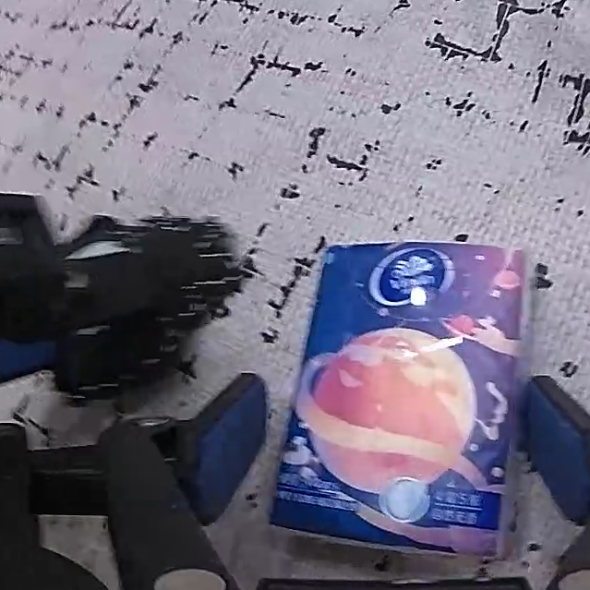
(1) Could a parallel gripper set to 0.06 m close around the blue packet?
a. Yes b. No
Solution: a.
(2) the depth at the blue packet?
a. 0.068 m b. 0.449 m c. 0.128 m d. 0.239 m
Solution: c.
